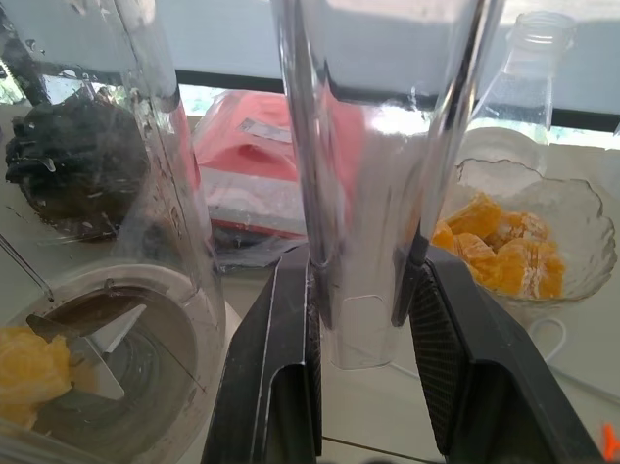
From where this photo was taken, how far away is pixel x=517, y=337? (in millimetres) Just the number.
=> 63
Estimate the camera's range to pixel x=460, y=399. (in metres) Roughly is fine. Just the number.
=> 0.06
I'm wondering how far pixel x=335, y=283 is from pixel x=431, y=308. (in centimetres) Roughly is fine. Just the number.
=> 2
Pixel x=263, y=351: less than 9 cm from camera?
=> Yes
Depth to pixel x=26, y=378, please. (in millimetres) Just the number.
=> 113
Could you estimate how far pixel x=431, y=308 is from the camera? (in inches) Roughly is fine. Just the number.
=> 3
